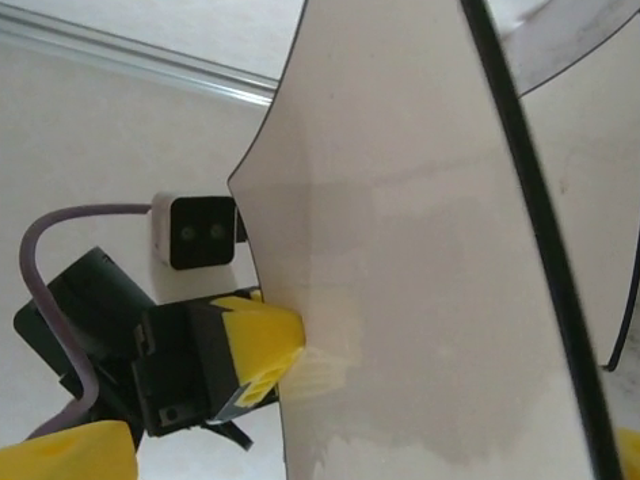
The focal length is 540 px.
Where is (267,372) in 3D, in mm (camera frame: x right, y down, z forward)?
(-23, 59, 239)

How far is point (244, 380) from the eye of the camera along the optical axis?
0.777ft

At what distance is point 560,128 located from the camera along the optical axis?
0.40 m

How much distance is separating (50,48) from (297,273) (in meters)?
0.68

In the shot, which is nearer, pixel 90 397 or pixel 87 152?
pixel 90 397

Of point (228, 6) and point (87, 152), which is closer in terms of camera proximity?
point (228, 6)

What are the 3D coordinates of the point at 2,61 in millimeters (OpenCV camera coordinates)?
(-422, -237, 728)

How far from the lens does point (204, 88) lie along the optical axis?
77.7 cm

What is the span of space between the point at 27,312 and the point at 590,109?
1.321ft

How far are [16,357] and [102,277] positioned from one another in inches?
18.12

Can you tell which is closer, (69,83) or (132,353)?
(132,353)

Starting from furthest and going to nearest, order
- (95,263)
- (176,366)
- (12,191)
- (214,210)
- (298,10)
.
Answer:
1. (12,191)
2. (298,10)
3. (95,263)
4. (214,210)
5. (176,366)

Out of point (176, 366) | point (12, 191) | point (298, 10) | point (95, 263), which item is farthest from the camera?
point (12, 191)

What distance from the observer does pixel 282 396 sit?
10.06 inches

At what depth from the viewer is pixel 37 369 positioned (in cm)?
70.7

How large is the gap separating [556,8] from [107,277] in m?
0.42

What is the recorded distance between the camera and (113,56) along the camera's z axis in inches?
29.00

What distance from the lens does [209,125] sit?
0.78 m

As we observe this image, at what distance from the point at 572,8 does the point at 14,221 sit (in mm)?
694

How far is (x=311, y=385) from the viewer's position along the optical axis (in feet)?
0.70

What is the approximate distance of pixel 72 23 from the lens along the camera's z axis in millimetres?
714

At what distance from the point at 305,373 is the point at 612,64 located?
0.943 feet

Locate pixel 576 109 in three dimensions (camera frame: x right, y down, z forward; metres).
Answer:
(0.191, -0.097, 0.385)
